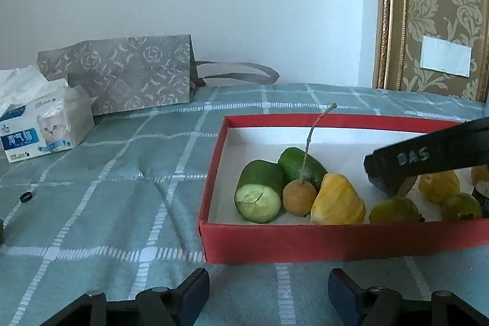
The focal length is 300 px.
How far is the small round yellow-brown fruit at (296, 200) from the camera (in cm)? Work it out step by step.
Physical size: about 2.5 cm
Endpoints: (291, 213), (305, 180)
Apparent size = sqrt((305 - 291)^2 + (213 - 180)^2) = 36 px
Depth = focal length * physical size / apparent size = 300 * 2.5 / 36 = 20.8 cm
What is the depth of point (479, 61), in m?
0.641
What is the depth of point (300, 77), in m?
0.751
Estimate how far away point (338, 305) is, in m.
0.118
